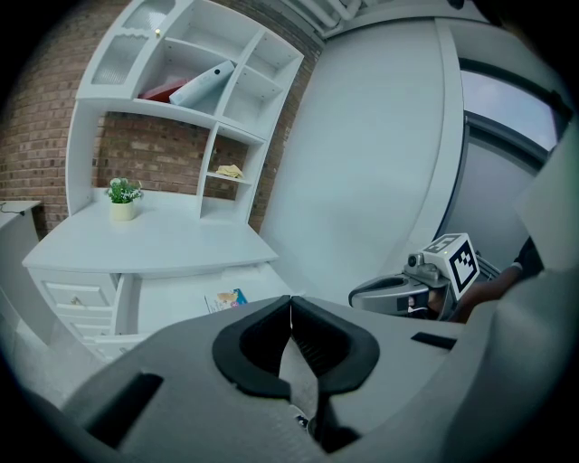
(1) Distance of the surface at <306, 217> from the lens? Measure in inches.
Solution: 36.1 in
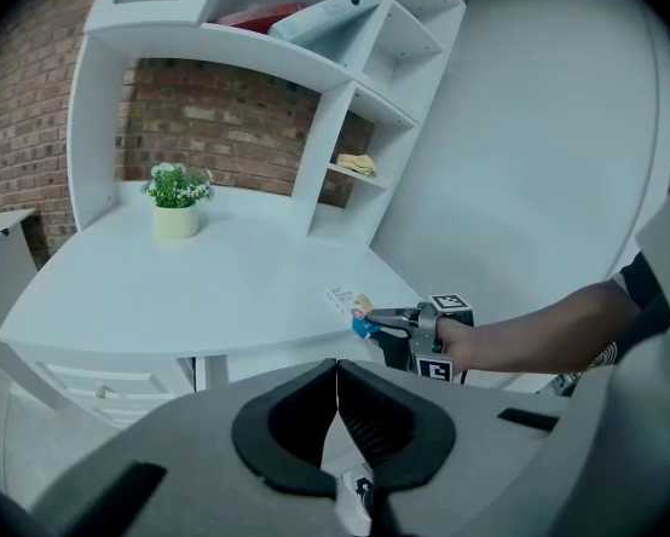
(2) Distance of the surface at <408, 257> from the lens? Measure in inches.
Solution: 38.1 in
